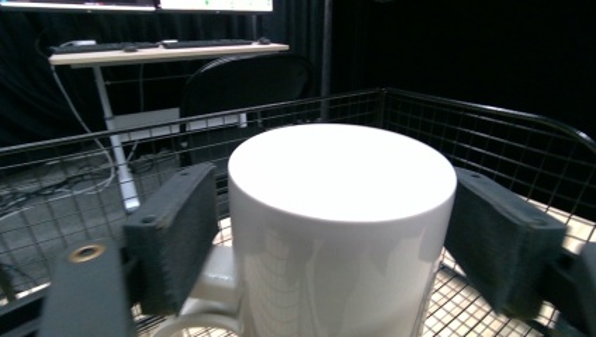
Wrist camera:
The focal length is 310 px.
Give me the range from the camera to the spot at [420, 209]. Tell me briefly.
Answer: From the lens, the spot at [420, 209] is about 6.3 centimeters away.
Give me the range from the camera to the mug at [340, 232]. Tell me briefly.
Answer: From the lens, the mug at [340, 232] is about 5.9 centimeters away.
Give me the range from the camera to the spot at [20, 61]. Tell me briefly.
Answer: From the lens, the spot at [20, 61] is about 149.9 centimeters away.
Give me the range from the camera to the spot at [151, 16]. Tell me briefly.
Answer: From the lens, the spot at [151, 16] is about 166.0 centimeters away.
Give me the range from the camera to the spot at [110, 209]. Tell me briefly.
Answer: From the lens, the spot at [110, 209] is about 152.7 centimeters away.
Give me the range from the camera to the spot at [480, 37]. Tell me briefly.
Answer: From the lens, the spot at [480, 37] is about 101.3 centimeters away.
